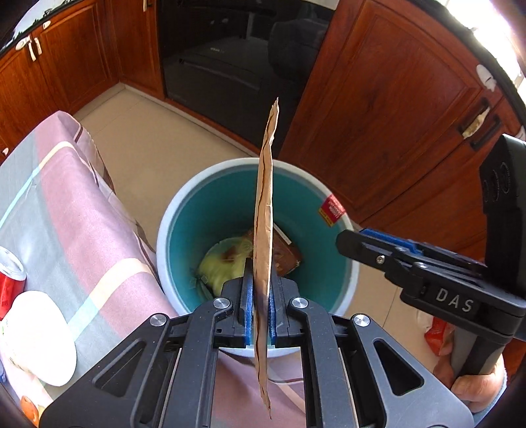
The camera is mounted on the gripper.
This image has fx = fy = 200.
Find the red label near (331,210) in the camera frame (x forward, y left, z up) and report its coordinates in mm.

[256, -99, 5]

